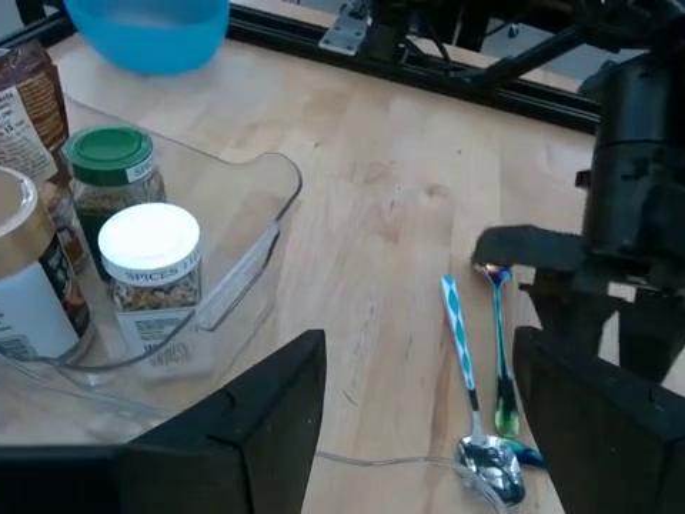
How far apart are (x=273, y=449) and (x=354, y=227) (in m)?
0.344

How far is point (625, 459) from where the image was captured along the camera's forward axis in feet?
0.207

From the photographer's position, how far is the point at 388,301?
35.7cm

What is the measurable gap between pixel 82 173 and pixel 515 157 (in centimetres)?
44.7

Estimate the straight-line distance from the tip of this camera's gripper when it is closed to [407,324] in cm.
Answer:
23.9

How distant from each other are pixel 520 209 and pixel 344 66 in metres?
0.312

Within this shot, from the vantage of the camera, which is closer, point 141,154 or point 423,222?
point 141,154

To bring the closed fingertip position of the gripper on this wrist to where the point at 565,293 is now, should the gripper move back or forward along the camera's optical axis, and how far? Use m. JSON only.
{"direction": "forward", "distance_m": 0.121}

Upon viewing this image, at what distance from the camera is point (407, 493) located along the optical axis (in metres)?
0.261

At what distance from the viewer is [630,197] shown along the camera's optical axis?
0.220m

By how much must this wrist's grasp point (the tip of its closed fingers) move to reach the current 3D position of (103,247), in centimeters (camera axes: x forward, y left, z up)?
(10.5, 12.4, 2.4)

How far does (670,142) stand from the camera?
218 millimetres

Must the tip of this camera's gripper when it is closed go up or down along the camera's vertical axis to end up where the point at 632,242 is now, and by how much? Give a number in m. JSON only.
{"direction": "up", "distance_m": 0.028}

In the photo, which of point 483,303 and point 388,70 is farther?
point 388,70

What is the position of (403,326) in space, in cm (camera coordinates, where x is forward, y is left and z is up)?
(34.2, -4.6, -5.1)

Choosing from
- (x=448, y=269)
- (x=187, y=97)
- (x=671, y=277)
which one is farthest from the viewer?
(x=187, y=97)

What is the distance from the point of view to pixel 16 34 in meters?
0.522

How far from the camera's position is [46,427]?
0.861 ft

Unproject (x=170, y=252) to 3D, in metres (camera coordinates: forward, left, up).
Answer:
(0.217, 0.078, 0.002)

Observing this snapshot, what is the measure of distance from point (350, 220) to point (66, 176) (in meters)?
0.219

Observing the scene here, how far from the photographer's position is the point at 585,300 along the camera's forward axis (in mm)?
231

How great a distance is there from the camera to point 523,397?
98 mm

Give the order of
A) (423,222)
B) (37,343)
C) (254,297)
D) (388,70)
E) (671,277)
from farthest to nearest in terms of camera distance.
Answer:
1. (388,70)
2. (423,222)
3. (254,297)
4. (37,343)
5. (671,277)

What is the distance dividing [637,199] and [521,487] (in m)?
0.171

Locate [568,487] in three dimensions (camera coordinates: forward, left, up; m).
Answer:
(0.080, -0.041, -0.042)

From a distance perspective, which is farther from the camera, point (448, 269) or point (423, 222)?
point (423, 222)

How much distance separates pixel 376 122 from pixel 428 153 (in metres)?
0.077
